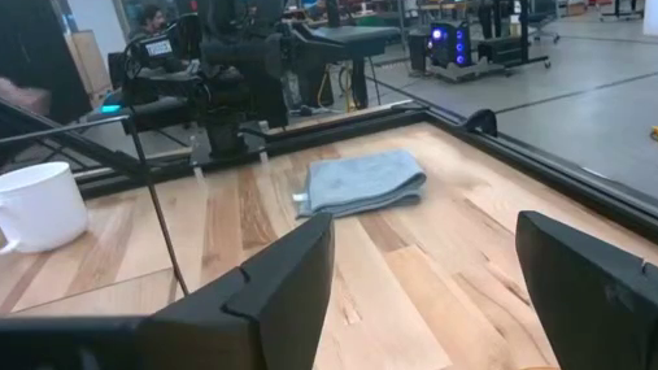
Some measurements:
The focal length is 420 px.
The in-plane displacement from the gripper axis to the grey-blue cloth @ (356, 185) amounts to 1.9 in to the left and 6.9 in down.
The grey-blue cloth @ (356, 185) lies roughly 17.4 in from the fingertips.
